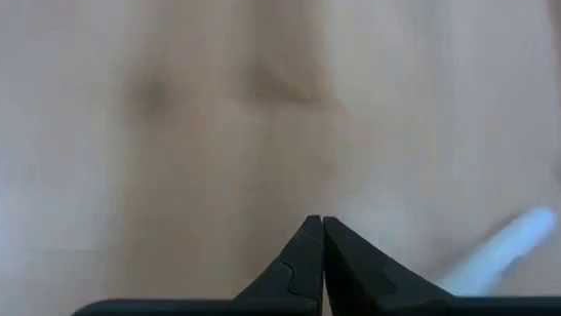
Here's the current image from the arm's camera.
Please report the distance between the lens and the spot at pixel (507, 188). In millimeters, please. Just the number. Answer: 120
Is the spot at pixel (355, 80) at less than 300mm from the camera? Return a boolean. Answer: True
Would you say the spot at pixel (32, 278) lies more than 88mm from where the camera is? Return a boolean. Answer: True
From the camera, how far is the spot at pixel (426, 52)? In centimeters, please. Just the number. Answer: 14
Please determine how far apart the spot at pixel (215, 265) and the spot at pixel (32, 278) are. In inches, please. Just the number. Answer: 3
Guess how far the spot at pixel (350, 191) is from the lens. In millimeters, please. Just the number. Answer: 123
